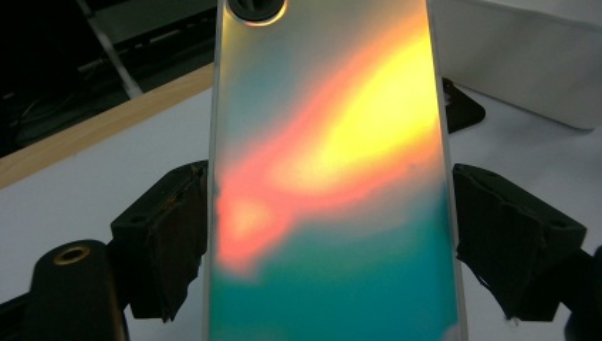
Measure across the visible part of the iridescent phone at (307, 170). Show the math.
True size ≈ 6.4 cm
Edge pixels: (212, 170), (447, 170)
Apparent size = 447 - 212 = 235 px
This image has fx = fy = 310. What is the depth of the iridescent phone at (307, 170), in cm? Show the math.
Depth = focal length · true size / apparent size = 310 · 6.4 / 235 = 8.4 cm
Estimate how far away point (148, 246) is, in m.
0.06
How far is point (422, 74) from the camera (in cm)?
8.7
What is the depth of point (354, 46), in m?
0.09
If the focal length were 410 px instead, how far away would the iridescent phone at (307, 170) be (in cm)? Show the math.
Depth = focal length · true size / apparent size = 410 · 6.4 / 235 = 11.2 cm
